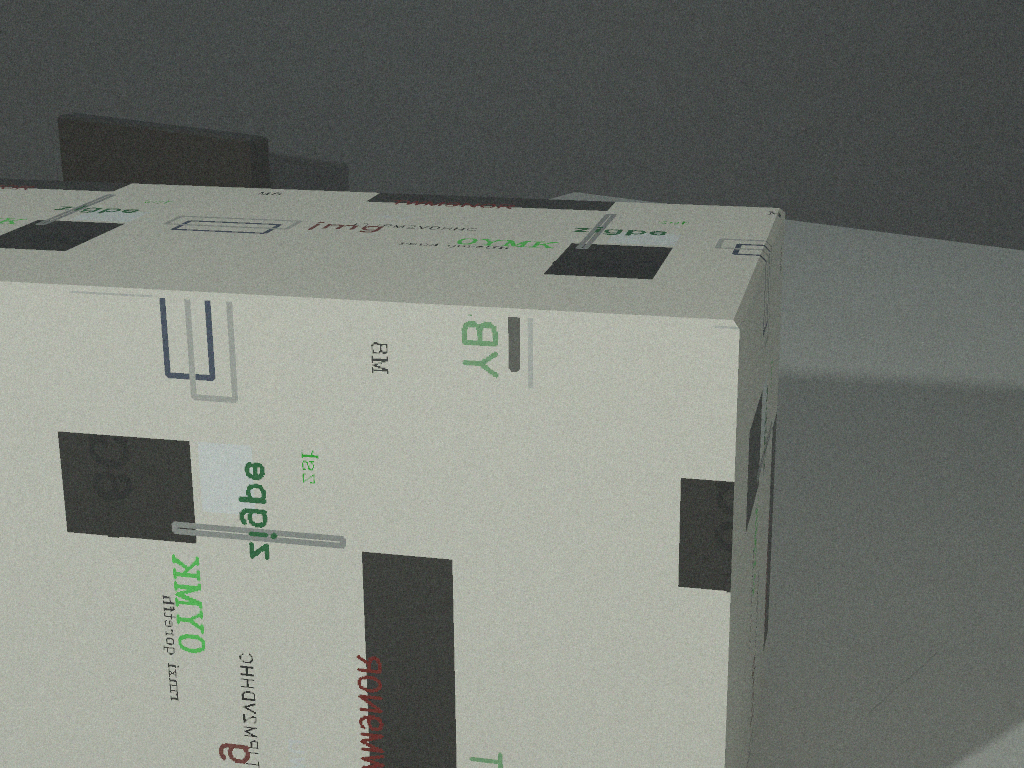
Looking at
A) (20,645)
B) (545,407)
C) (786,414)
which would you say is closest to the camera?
(545,407)

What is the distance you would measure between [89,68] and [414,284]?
2.96 meters

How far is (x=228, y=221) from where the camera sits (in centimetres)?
23.8

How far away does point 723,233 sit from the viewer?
228mm

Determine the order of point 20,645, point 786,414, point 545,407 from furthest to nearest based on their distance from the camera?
point 786,414 → point 20,645 → point 545,407

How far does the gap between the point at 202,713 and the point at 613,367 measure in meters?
0.07

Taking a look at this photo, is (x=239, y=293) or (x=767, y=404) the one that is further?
(x=767, y=404)

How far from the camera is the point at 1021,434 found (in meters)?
0.38

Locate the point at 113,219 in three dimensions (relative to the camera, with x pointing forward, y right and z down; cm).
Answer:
(24.0, -5.8, -2.4)

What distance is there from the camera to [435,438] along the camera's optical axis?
197 millimetres

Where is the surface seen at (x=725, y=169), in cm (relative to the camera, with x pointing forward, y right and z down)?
(292.0, 37.5, -37.7)

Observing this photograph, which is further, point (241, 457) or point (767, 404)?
point (767, 404)

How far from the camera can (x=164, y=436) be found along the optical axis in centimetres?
20.6

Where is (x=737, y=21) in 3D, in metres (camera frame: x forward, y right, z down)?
(2.842, 0.386, -0.620)

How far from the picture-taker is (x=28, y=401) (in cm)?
20.9

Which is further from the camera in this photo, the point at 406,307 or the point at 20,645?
the point at 20,645

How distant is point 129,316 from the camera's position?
0.662 ft

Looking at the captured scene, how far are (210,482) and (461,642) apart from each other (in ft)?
0.12

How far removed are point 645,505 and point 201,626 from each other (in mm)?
61

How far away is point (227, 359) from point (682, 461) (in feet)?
0.18

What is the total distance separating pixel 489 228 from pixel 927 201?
9.098ft

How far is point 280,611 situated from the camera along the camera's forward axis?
20.9 cm

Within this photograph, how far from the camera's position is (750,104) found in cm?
288.1
